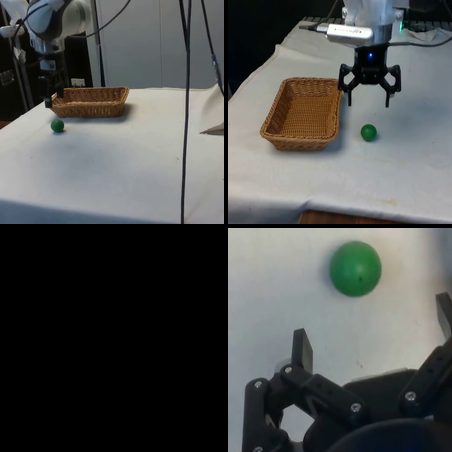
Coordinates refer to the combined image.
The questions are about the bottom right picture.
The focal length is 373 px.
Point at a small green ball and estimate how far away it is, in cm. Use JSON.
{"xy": [356, 268], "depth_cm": 29.4}
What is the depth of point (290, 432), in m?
0.448
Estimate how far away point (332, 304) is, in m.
0.350
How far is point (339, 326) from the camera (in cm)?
36.3
